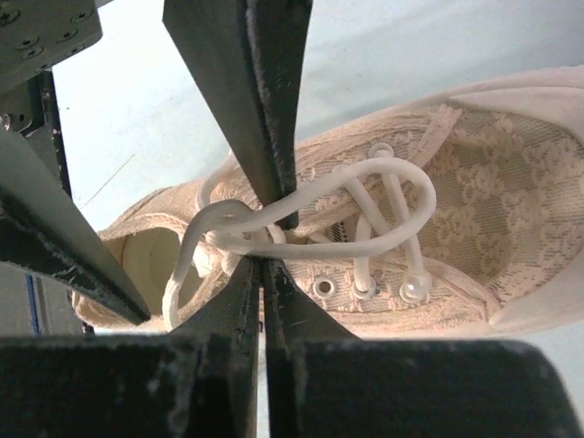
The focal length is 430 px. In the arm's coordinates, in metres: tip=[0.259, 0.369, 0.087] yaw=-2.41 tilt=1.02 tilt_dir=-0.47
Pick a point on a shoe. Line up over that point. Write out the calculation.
Shoe: pixel (504, 179)
Spot straight below the gripper: (341, 248)
Gap right in the picture ≈ 0.074 m
Gap up in the picture ≈ 0.027 m
Picture right, in the arm's axes = (cos(yaw), sin(yaw)) = (cos(-2.41), sin(-2.41)) = (-0.744, -0.668)
Picture up, in the arm's axes = (-sin(yaw), cos(yaw)) = (0.668, -0.744)
Move = gap right × picture right + gap up × picture up = 0.074 × (-0.744, -0.668) + 0.027 × (0.668, -0.744) = (-0.037, -0.070) m
New position = tip + move = (0.259, 0.369) + (-0.037, -0.070) = (0.222, 0.299) m
Distance to move = √((-0.037)² + (-0.070)²) = 0.079 m
Lined up before moving (within 0.02 m)? 0.079 ≥ 0.02, so no
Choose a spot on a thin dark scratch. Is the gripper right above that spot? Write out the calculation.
Thin dark scratch: pixel (132, 154)
Spot straight below the gripper: (341, 248)
Gap right in the picture ≈ -0.150 m
Gap up in the picture ≈ 0.062 m
Picture right, in the arm's axes = (cos(yaw), sin(yaw)) = (cos(-2.41), sin(-2.41)) = (-0.744, -0.668)
Picture up, in the arm's axes = (-sin(yaw), cos(yaw)) = (0.668, -0.744)
Move = gap right × picture right + gap up × picture up = -0.150 × (-0.744, -0.668) + 0.062 × (0.668, -0.744) = (0.153, 0.054) m
New position = tip + move = (0.259, 0.369) + (0.153, 0.054) = (0.412, 0.423) m
Distance to move = √(0.153² + 0.054²) = 0.162 m
Lined up (within 0.02 m)? 0.162 ≥ 0.02, so no
